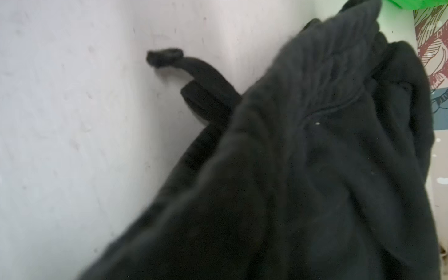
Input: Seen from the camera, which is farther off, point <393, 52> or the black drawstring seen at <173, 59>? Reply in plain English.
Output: Of point <393, 52> and the black drawstring seen at <173, 59>, the more remote from the camera is point <393, 52>.
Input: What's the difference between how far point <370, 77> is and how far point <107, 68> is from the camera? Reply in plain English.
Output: From the camera, point <370, 77> is more distant than point <107, 68> by 3.7 cm.
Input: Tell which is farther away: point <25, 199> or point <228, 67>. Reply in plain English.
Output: Between point <228, 67> and point <25, 199>, the one that lies farther from the camera is point <228, 67>.
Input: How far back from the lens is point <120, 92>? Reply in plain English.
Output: The z-distance from the camera to point <120, 92> is 9.6 cm.
